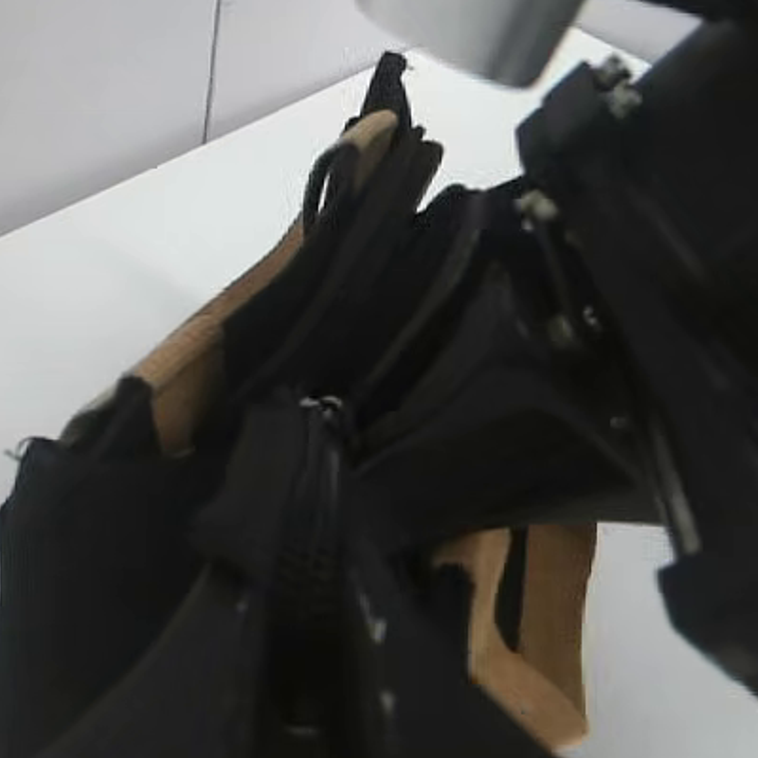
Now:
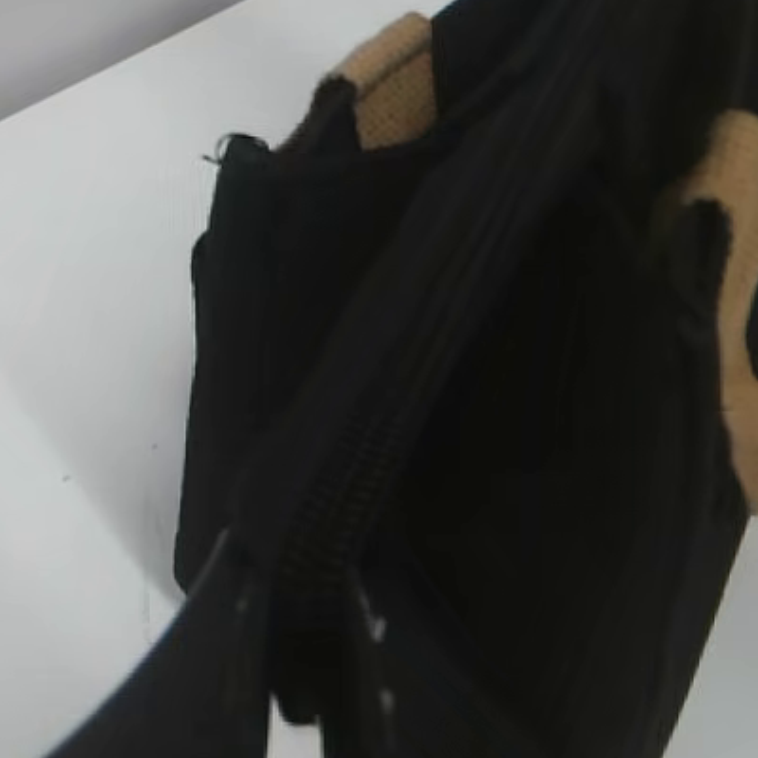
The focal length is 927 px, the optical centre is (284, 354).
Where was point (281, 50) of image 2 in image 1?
[99, 238]
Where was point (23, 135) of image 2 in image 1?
out of view
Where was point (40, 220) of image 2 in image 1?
out of view
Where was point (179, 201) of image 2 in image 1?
out of view
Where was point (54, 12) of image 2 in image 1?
out of view
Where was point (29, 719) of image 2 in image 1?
out of view
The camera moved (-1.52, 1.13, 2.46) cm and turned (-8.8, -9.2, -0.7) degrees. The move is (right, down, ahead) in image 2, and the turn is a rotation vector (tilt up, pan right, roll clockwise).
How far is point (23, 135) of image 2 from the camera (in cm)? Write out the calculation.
Match in image 1: out of view, so can't triangulate
Estimated depth ≈ 38.7 cm
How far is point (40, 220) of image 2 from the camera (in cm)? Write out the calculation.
Match in image 1: out of view, so can't triangulate
Estimated depth ≈ 36.1 cm
